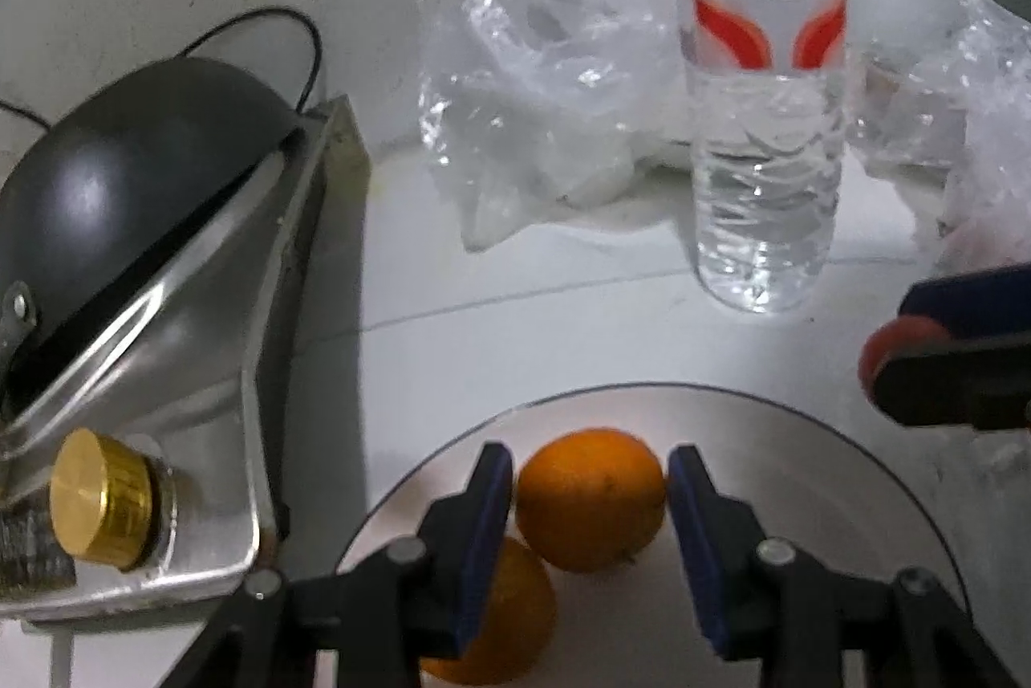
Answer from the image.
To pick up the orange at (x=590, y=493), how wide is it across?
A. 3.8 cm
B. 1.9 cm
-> A
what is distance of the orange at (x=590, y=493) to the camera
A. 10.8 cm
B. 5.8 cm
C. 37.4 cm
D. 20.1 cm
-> A
